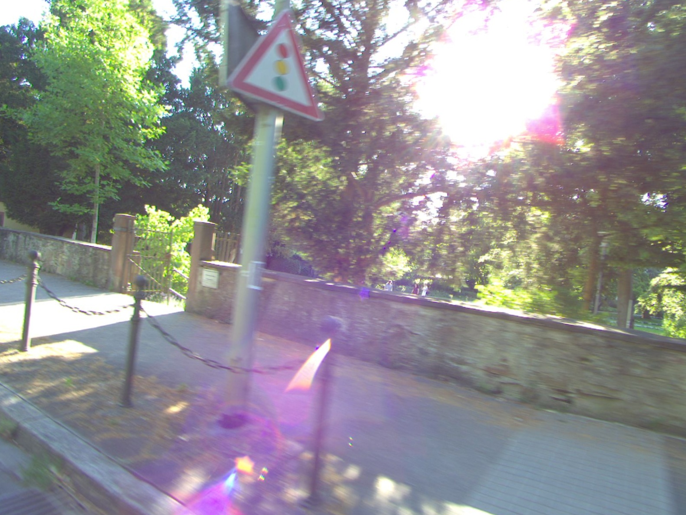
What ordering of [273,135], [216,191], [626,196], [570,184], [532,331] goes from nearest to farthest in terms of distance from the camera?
[273,135], [532,331], [626,196], [570,184], [216,191]

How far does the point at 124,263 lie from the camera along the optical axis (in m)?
9.56

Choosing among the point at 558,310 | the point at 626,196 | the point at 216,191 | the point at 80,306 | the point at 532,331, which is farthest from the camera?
the point at 216,191

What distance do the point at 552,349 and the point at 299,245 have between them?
17.9ft

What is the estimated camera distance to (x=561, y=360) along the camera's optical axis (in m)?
4.30

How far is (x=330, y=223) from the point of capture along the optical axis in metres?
7.76

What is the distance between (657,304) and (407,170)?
36.0 metres

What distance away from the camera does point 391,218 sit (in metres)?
8.86

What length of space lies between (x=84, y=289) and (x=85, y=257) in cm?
96

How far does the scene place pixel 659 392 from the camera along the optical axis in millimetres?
3816

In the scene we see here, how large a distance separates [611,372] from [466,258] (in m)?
2.42

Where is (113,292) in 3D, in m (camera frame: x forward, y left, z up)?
(9.38, 4.83, -0.72)

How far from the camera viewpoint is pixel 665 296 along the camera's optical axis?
105 feet

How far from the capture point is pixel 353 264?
8548mm

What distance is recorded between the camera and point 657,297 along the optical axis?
103ft

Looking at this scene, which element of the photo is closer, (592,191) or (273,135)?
(273,135)

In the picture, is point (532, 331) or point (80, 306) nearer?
point (532, 331)

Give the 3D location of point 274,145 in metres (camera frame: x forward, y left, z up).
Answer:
(3.50, 0.54, 0.86)

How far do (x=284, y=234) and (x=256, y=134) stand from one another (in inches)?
195

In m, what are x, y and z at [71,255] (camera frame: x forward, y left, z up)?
(10.58, 6.41, 0.04)

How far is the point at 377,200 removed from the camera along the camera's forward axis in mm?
8495

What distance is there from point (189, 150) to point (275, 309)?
1651cm

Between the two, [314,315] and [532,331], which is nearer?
[532,331]
